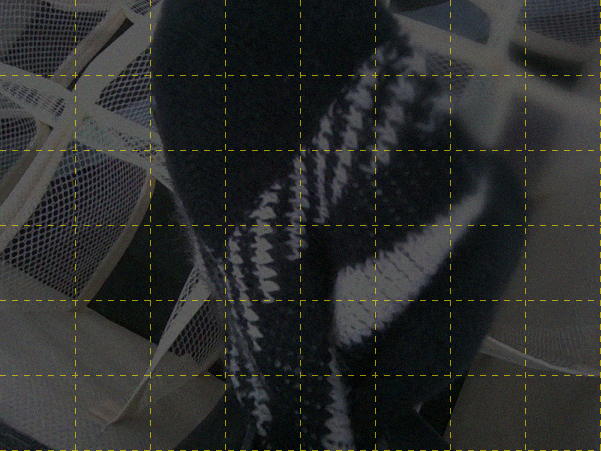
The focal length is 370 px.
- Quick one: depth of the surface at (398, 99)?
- 5.0 cm
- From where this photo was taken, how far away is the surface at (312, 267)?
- 6.1 cm
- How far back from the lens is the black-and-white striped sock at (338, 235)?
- 5.8 cm
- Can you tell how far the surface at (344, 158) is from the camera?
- 5.5 cm
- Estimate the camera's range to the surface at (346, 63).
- 5.3 cm
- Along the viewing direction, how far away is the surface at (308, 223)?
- 6.0 cm
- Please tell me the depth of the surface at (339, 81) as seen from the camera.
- 5.4 cm
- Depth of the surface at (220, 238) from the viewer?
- 6.1 cm
